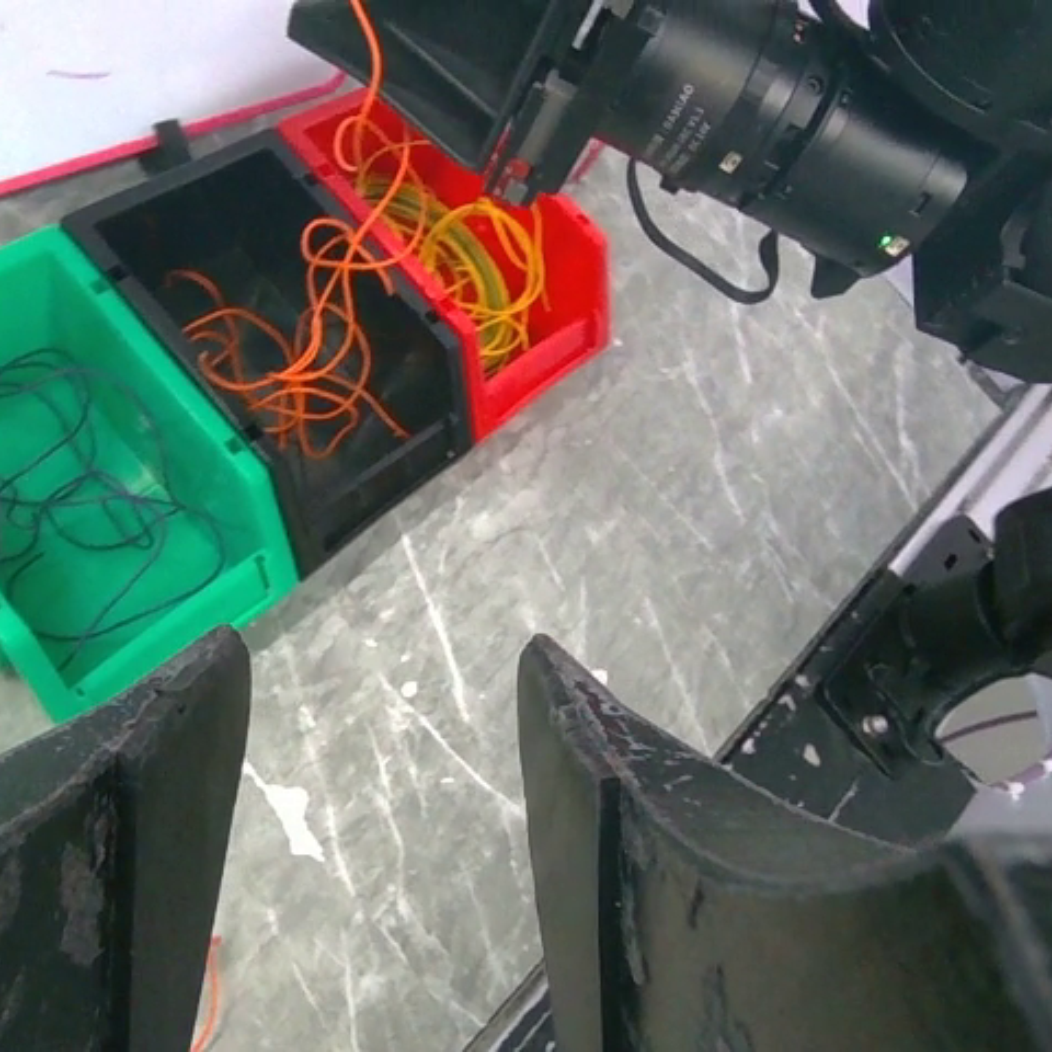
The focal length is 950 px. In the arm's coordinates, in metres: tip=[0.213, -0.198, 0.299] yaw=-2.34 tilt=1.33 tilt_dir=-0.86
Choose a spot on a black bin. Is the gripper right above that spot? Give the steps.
Black bin: at (213, 220)
Where the gripper would land: (163, 841)
Gap right in the picture ≈ -0.017 m (as if seen from straight overhead; perspective puts the point's pixel right of the landing spot)
Gap up in the picture ≈ 0.282 m
Picture right, in the arm's axes = (cos(yaw), sin(yaw)) = (cos(-2.34), sin(-2.34)) = (-0.696, -0.718)
Picture up, in the arm's axes = (-sin(yaw), cos(yaw)) = (0.718, -0.696)
Move = gap right × picture right + gap up × picture up = -0.017 × (-0.696, -0.718) + 0.282 × (0.718, -0.696) = (0.214, -0.184) m
Target = tip + move = (0.213, -0.198) + (0.214, -0.184) = (0.427, -0.382) m
Length of the move = √(0.214² + (-0.184)²) = 0.282 m
Lined up (within 0.02 m)? 0.282 ≥ 0.02, so no
